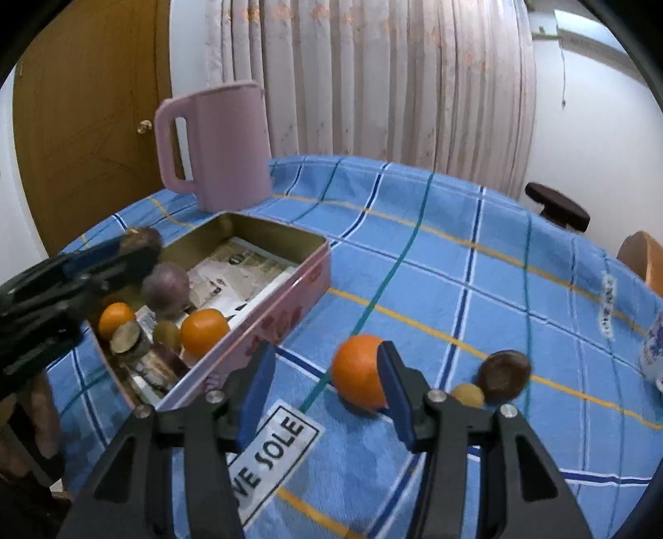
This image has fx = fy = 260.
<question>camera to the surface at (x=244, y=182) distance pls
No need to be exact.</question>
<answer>37 cm</answer>
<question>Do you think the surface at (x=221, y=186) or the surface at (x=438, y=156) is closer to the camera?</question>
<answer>The surface at (x=221, y=186)</answer>
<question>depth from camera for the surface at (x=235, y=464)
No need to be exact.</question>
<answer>12 cm</answer>
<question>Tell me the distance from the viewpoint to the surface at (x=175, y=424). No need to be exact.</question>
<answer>6 cm</answer>
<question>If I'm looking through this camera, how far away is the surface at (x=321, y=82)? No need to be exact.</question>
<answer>78 cm</answer>
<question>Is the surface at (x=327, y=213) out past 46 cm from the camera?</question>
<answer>No</answer>
